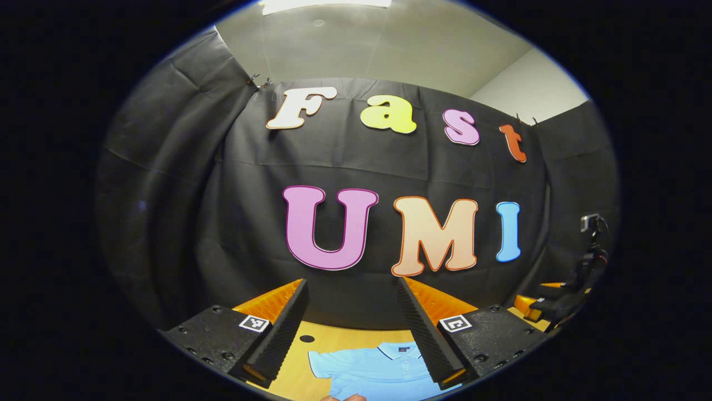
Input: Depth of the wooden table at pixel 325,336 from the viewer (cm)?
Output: 45.1 centimetres
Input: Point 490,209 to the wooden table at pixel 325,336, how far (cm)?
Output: 80.2 centimetres
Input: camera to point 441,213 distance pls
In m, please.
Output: 0.538 metres
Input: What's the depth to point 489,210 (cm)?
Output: 53.0 centimetres
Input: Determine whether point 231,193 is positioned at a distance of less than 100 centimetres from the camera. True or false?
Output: True
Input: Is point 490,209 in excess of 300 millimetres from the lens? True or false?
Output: True
